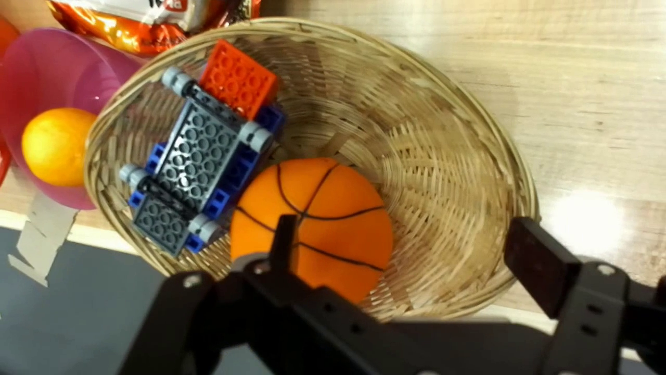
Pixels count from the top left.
Checking the small ball at [338, 208] against the shiny snack bag at [136, 26], the farther from the camera turns out to be the shiny snack bag.
When the orange at [58, 147] and the tan woven basket at [458, 130] are compared by camera distance, the farther is the orange.
Behind pixel [576, 344], at a greater camera distance, sits the purple bowl at [47, 78], by 7.8 inches.
